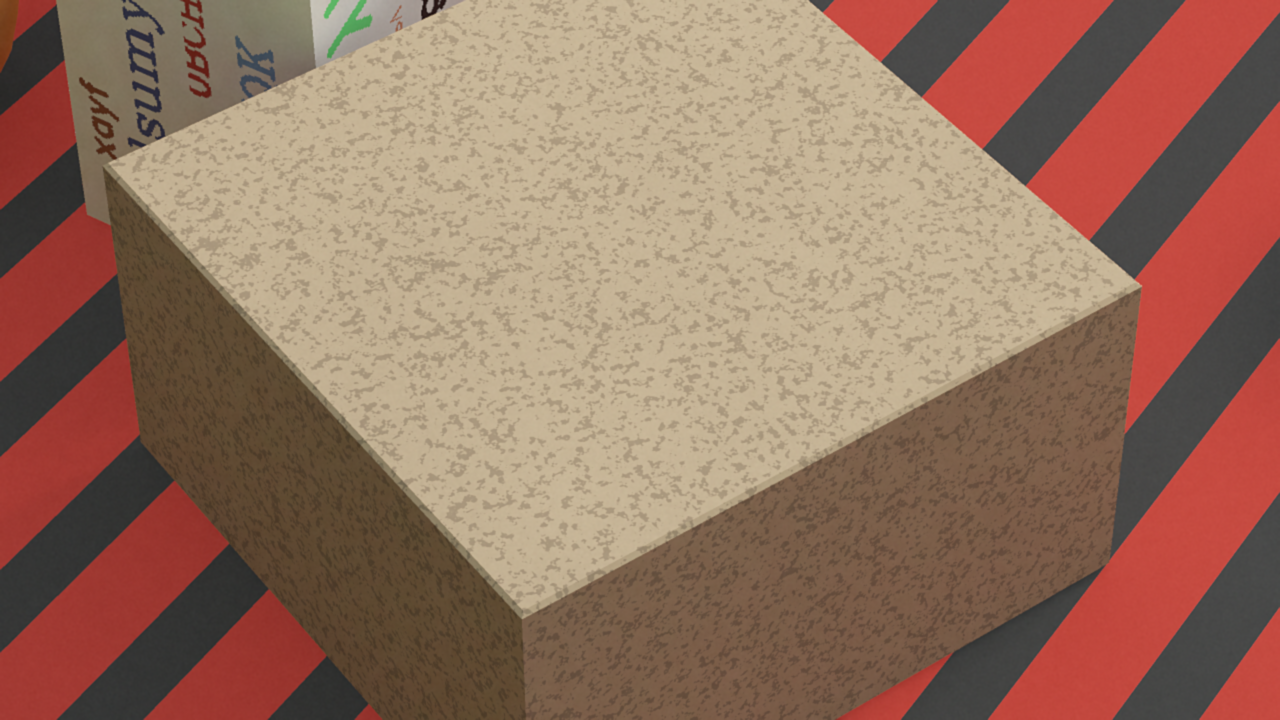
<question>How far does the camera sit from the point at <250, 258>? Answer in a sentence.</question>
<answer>The point at <250, 258> has a depth from the camera of 26.3 inches.</answer>
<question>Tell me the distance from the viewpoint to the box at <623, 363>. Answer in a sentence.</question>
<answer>From the lens, the box at <623, 363> is about 25.6 inches away.</answer>
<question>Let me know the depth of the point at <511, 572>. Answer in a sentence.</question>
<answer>The photo places the point at <511, 572> at a depth of 24.3 inches.</answer>
